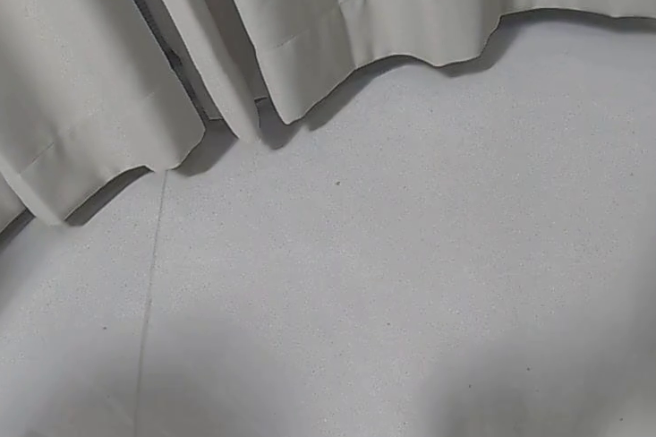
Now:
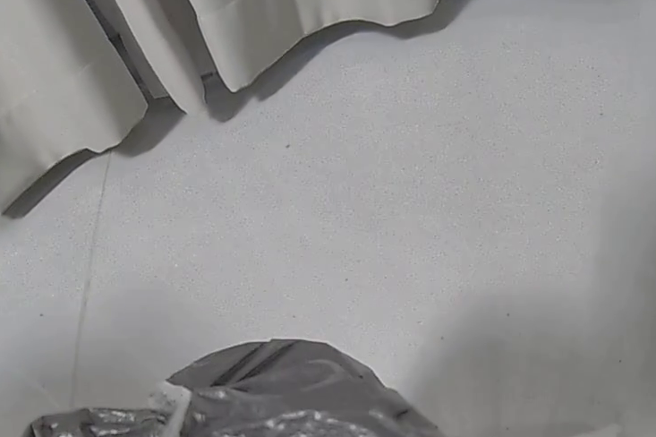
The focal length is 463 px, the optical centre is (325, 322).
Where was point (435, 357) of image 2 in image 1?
[463, 403]
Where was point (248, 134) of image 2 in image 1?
[299, 166]
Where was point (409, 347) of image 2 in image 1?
[440, 392]
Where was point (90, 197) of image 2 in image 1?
[149, 215]
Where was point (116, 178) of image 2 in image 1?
[173, 198]
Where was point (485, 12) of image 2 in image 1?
[531, 52]
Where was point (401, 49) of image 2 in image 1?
[448, 88]
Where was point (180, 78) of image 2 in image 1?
[235, 104]
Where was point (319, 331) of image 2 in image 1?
[361, 369]
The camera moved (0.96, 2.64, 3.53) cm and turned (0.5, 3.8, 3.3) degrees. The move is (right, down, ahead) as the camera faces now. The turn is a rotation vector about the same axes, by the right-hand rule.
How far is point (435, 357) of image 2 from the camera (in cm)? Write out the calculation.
Same point in image 1: (463, 403)
Lens distortion: small
Without the rotation = (463, 403) rotated by (-0.5, -3.8, -3.3) degrees = (435, 399)
Disparity in y = 399 − 357 = 42 px
Pixels from centre = 399 − 322 = 77 px
Depth = (focal length × move down − pixels from centre × move ahead) ÷ disparity = (463 × 2.64 − 77 × 3.53) ÷ 42 = (1222.32 − 271.81) ÷ 42 = 950.51 ÷ 42 = 22.6 cm
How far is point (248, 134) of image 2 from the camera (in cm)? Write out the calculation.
Same point in image 1: (299, 166)
Lens distortion: too large to triangulate
Depth by eye ≈ 41.5 cm
